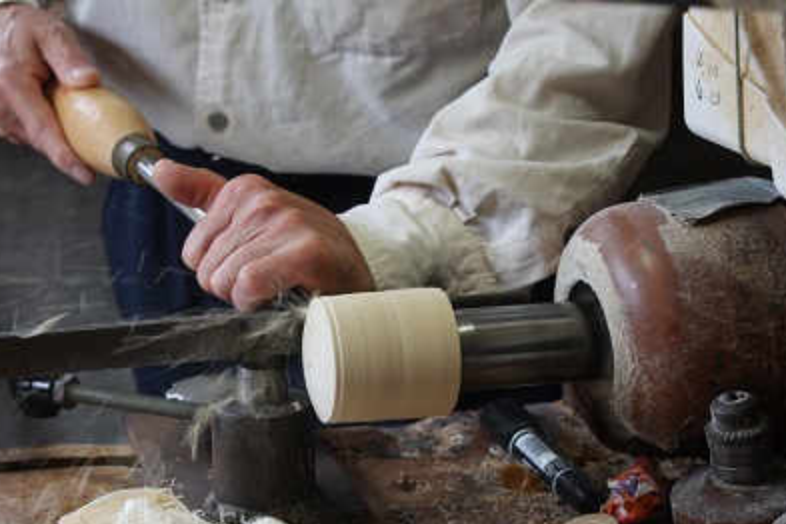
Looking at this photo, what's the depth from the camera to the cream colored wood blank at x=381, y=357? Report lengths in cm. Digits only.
133.6
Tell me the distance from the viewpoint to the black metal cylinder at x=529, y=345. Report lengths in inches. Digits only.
54.7
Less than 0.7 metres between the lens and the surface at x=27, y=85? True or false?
False
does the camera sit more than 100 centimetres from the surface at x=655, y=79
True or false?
True
